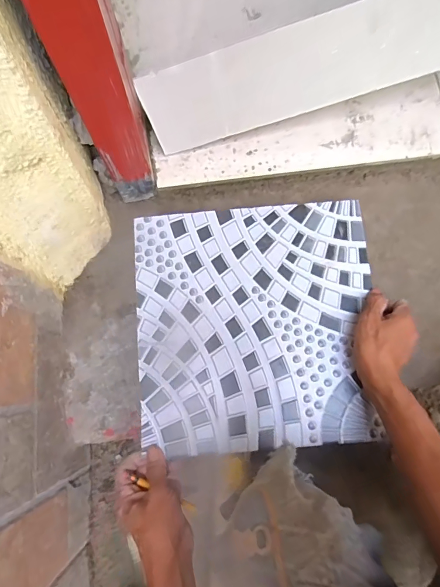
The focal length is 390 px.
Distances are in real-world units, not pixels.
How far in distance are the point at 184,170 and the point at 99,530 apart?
554 mm

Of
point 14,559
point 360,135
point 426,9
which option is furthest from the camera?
point 360,135

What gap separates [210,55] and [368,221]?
1.025 feet

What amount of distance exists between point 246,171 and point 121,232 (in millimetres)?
202

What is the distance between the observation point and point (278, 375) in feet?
1.649

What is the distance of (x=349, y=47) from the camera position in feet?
1.423

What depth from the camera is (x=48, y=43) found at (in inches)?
11.79

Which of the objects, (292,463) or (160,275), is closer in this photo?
(292,463)

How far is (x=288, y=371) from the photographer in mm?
504

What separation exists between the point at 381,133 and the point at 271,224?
0.196 metres

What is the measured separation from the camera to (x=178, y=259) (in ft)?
1.752

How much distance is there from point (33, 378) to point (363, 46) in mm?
528

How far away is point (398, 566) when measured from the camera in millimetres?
396

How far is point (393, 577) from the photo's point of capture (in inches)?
15.41

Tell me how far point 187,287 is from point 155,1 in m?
0.447

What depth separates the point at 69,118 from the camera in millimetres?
414

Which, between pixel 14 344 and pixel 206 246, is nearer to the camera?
pixel 14 344

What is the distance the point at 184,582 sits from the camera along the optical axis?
38.9cm

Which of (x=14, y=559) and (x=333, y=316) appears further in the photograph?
(x=333, y=316)

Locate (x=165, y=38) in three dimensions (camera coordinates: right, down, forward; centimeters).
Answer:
(-8.1, -37.5, 57.7)

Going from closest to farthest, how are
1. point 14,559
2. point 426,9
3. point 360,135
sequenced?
1. point 14,559
2. point 426,9
3. point 360,135

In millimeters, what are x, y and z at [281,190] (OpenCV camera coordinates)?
(91, -153, 582)

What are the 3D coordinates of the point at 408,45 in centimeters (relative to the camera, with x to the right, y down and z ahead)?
(21.3, -28.1, 44.4)
